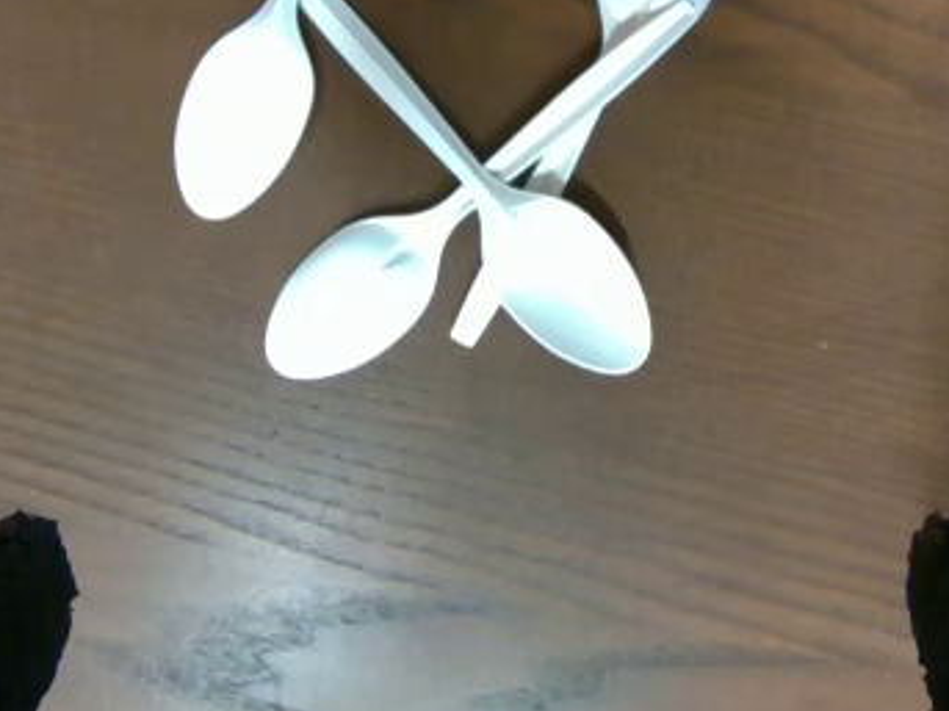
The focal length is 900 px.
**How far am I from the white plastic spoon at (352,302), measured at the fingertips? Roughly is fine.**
About 7 inches.

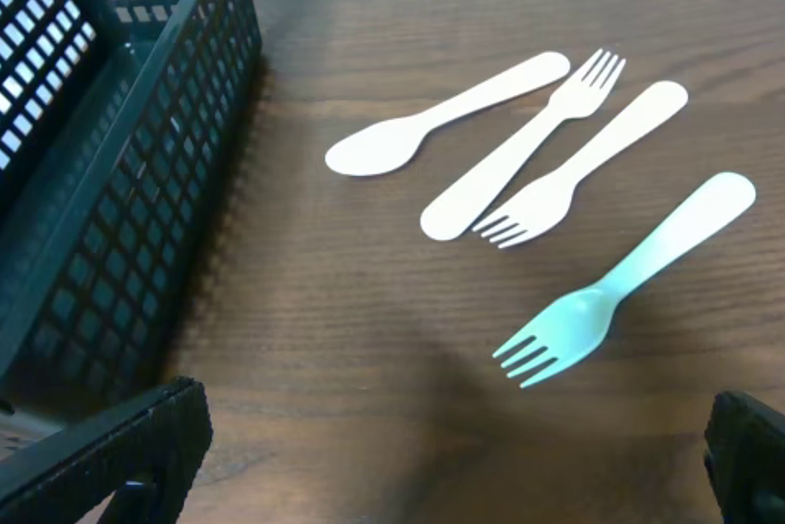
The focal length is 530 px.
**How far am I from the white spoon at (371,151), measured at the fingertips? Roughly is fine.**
About 8 inches.

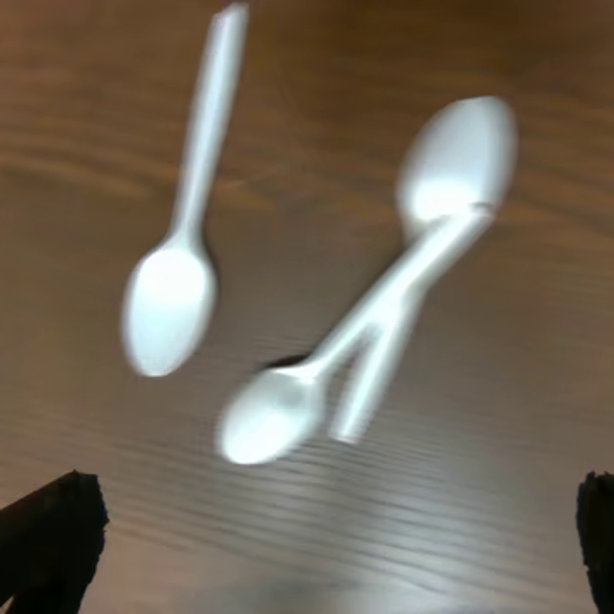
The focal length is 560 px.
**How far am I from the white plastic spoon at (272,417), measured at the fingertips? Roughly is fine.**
About 7 inches.

